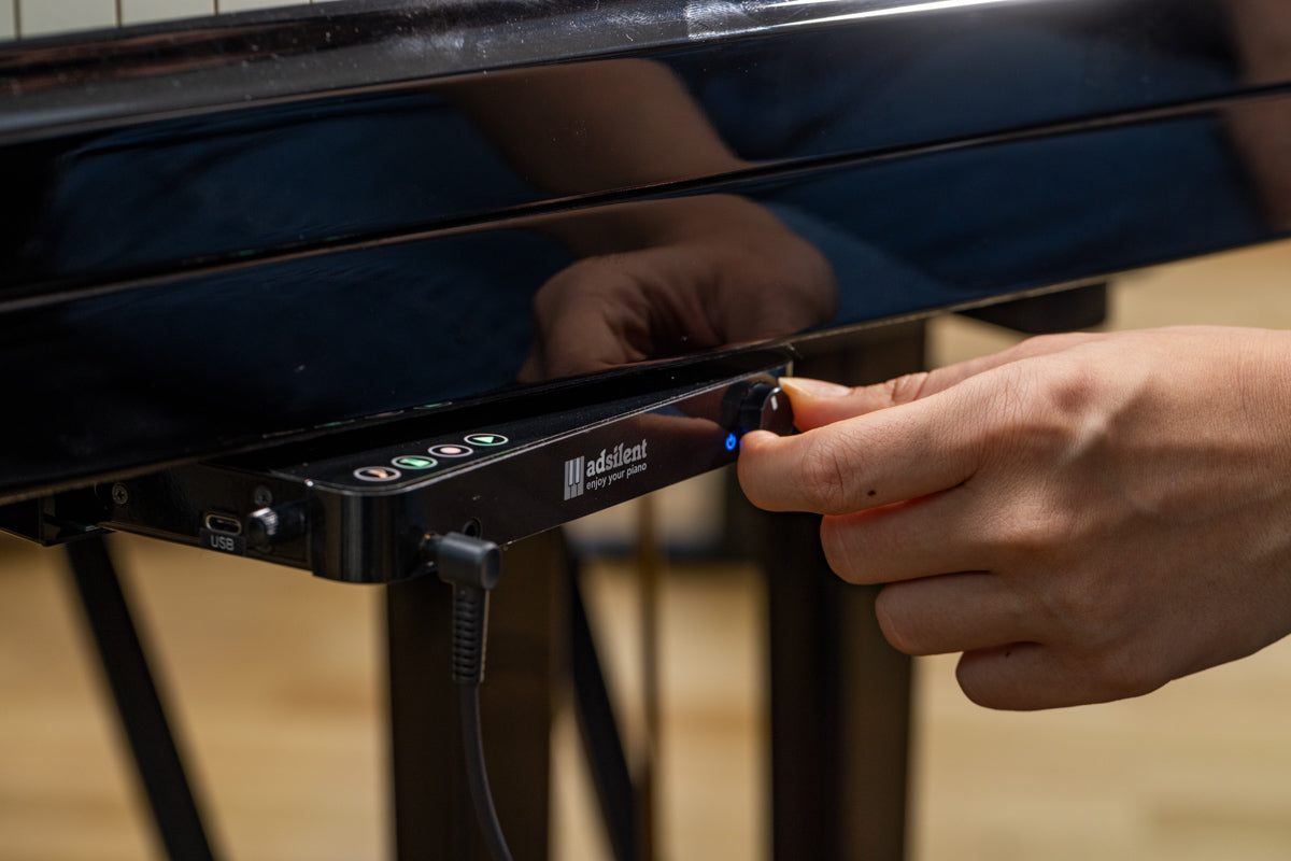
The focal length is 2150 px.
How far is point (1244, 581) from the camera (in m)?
0.644
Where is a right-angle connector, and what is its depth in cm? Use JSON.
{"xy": [467, 596], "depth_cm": 54.9}
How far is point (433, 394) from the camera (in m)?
0.560
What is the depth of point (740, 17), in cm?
59.4
